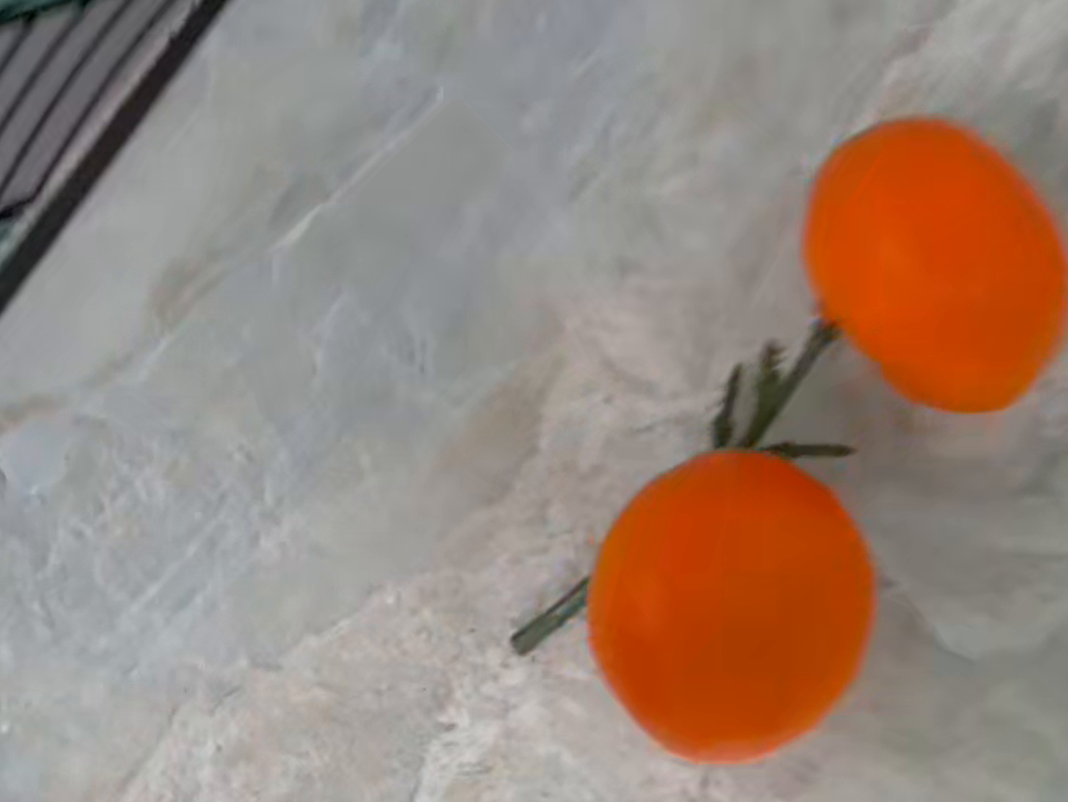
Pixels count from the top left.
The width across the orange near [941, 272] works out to 45 millimetres.
